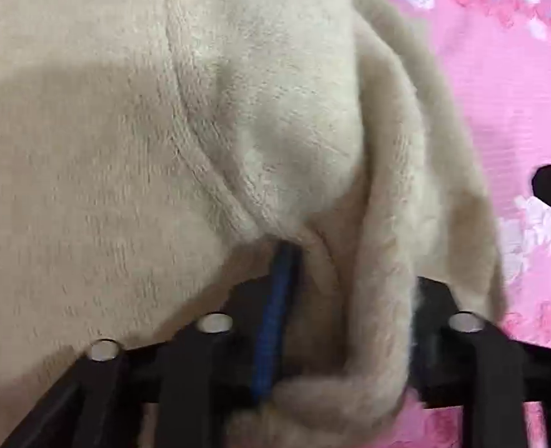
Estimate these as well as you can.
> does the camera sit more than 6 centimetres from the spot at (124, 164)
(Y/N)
Y
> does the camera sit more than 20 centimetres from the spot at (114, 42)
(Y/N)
N
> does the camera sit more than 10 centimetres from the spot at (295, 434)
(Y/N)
N
